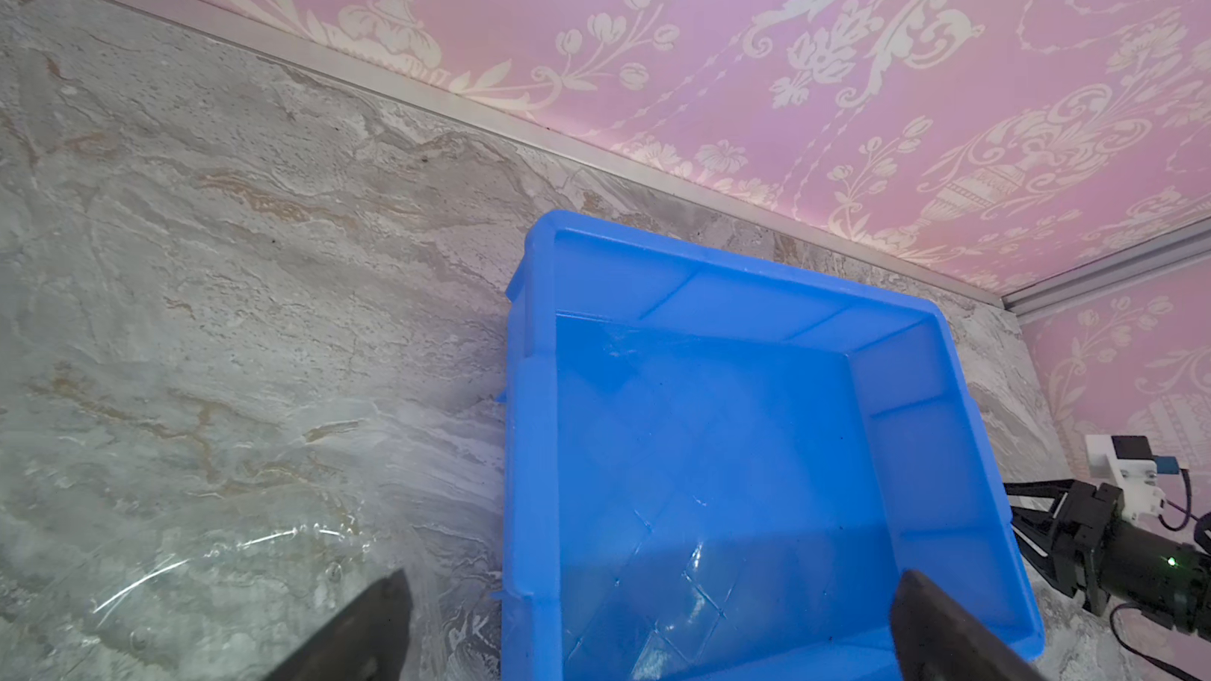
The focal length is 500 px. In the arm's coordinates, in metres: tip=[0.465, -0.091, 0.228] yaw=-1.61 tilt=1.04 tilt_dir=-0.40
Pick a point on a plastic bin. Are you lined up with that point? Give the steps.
Plastic bin: at (748, 446)
Going straight down, the gripper lands at: (429, 594)
Error right in the image ≈ 0.214 m
Error up in the image ≈ 0.091 m
Image right, in the arm's axes = (cos(yaw), sin(yaw)) = (cos(-1.61), sin(-1.61)) = (-0.039, -0.999)
Image up, in the arm's axes = (-sin(yaw), cos(yaw)) = (0.999, -0.039)
Move = error right * image right + error up * image up = 0.214 * (-0.039, -0.999) + 0.091 * (0.999, -0.039) = (0.083, -0.217) m
Target = tip + move = (0.465, -0.091) + (0.083, -0.217) = (0.548, -0.308) m
Distance to move = sqrt(0.083^2 + (-0.217)^2) = 0.232 m
Lined up (within 0.02 m)? 0.232 >= 0.02, so no
